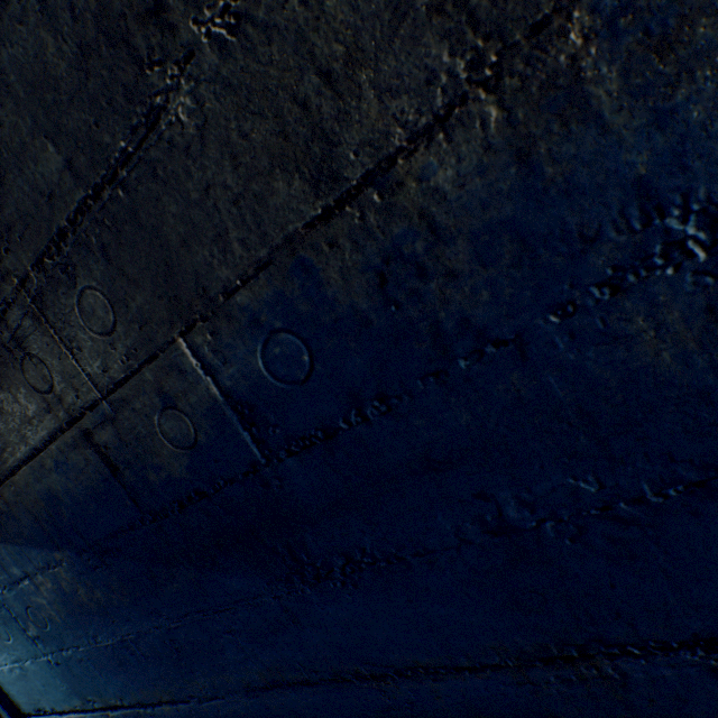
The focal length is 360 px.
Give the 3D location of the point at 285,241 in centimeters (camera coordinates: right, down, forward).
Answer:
(-13, -21, 64)

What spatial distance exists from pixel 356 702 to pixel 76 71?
158 centimetres

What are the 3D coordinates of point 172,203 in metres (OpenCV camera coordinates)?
(-0.36, -0.30, 0.68)

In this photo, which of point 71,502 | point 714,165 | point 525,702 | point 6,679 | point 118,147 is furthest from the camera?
point 6,679

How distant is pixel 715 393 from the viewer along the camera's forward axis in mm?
511

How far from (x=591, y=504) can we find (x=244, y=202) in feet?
2.63

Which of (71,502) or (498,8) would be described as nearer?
(498,8)

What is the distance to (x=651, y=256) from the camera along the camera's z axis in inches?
19.1

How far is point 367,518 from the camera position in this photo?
771 millimetres

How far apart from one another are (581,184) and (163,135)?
695 millimetres

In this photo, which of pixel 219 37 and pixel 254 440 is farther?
pixel 254 440

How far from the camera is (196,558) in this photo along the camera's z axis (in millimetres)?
995

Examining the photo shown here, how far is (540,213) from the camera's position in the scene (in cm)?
51

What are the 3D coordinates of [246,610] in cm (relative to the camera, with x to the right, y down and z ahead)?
(-31, 70, 100)

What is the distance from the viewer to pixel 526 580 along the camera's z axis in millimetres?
697

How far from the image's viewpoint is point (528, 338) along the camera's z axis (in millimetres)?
564

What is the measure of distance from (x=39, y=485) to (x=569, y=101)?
161 centimetres

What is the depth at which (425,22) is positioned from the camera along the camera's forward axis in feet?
1.59

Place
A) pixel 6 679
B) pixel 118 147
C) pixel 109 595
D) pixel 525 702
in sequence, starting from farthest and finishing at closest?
pixel 6 679 → pixel 109 595 → pixel 525 702 → pixel 118 147

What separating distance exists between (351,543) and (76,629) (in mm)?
1330

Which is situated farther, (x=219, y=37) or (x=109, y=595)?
(x=109, y=595)

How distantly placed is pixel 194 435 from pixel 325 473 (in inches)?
13.3

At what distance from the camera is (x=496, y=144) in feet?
1.64
